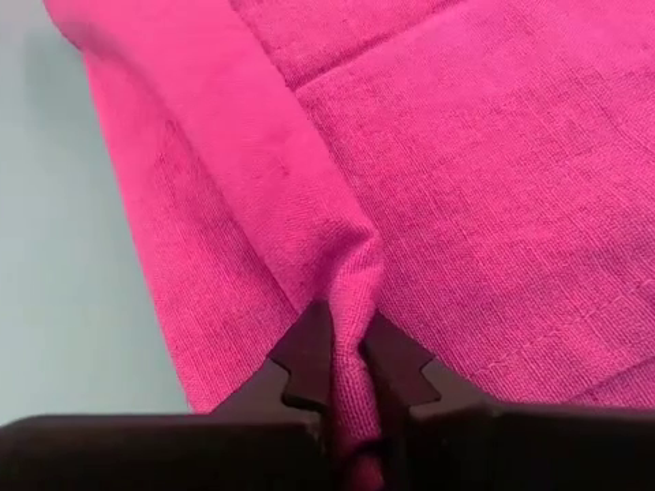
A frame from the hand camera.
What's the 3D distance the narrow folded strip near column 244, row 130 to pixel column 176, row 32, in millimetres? 51 millimetres
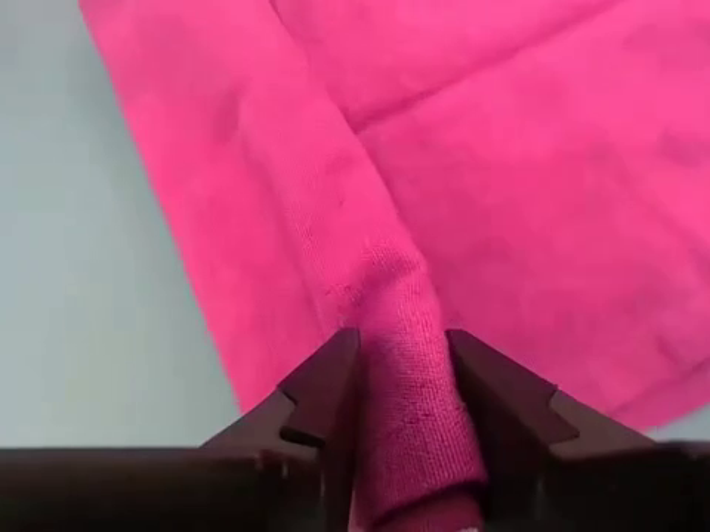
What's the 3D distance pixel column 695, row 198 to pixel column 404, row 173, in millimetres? 94 millimetres
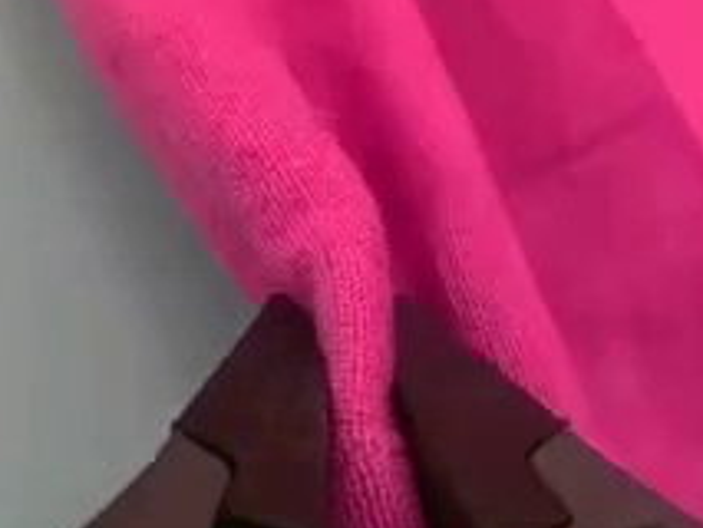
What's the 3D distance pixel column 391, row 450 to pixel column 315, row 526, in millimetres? 16 millimetres
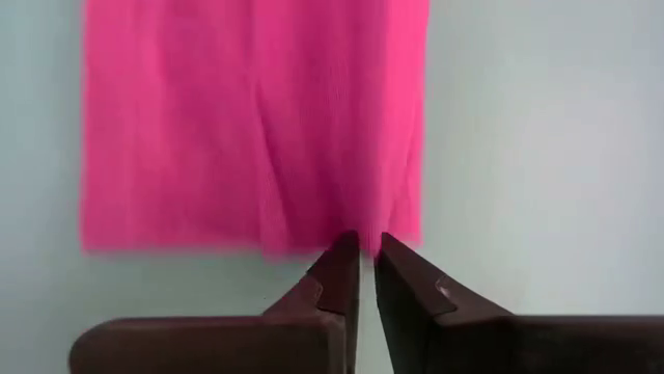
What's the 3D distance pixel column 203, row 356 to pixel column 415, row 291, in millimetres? 43 millimetres
